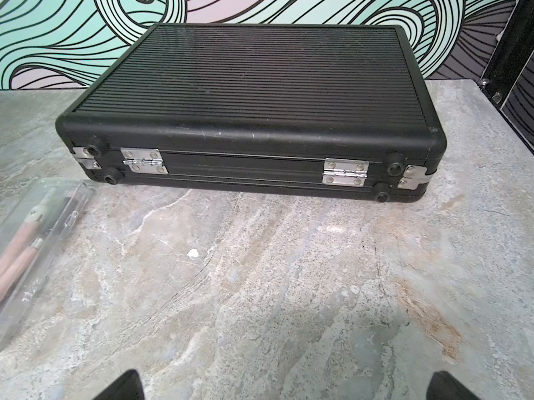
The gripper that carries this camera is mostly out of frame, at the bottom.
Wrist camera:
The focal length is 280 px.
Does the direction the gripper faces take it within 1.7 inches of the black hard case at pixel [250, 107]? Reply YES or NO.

NO.

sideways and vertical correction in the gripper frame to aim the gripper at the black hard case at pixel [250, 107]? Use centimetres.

Move the gripper 2.7 centimetres to the left and 6.5 centimetres up.

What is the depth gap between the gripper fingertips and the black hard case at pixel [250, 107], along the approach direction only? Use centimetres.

I'd say 18.8 centimetres.

